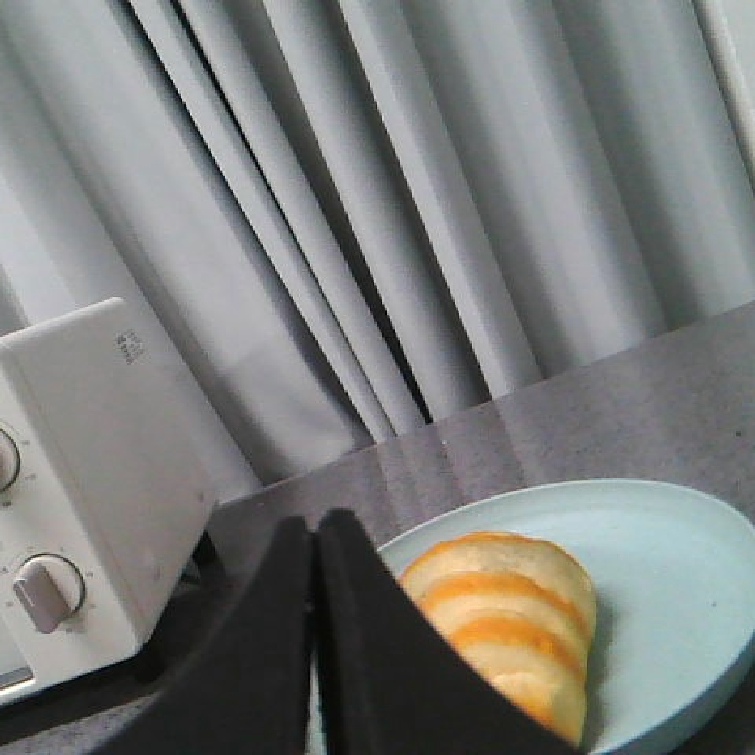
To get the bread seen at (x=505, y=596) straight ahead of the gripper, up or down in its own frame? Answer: Down.
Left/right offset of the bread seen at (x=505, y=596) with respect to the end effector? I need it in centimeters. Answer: Right by 6.9 centimeters.
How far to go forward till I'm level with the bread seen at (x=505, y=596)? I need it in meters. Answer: Around 0.136 meters.
